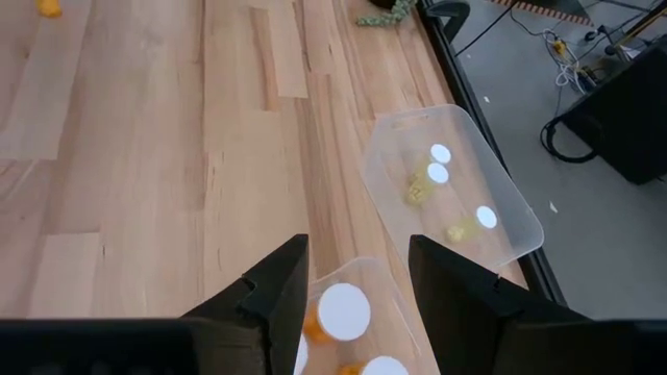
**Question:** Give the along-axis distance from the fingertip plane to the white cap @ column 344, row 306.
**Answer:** 12.9 cm

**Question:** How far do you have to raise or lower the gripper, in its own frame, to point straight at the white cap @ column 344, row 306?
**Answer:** down by 13.1 cm

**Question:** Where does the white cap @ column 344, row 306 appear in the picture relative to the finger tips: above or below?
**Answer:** below

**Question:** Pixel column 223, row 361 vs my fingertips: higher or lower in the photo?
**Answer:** lower

